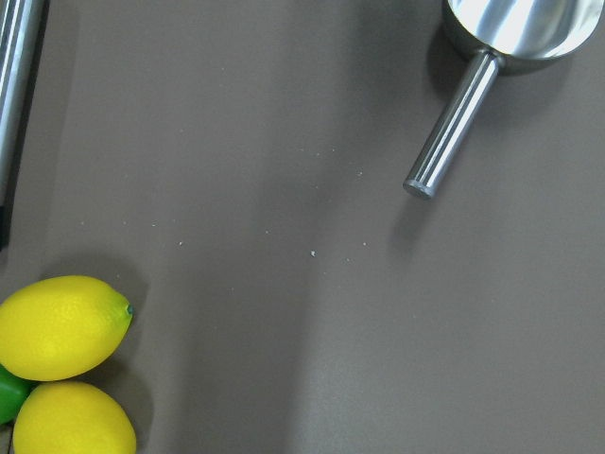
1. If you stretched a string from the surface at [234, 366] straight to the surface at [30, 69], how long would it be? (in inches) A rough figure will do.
11
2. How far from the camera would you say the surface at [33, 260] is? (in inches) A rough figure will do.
13
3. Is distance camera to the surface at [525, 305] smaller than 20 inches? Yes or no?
yes
